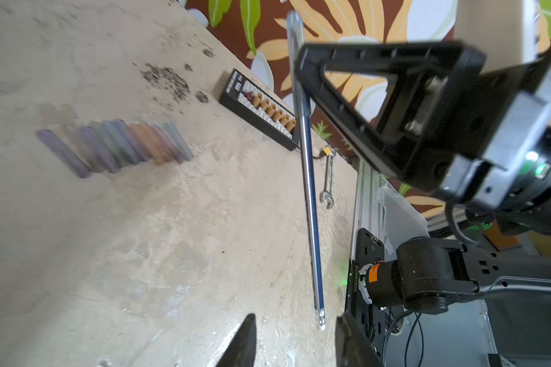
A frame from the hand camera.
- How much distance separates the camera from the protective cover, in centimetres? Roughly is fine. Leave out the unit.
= 23
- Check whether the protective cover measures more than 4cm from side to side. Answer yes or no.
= yes
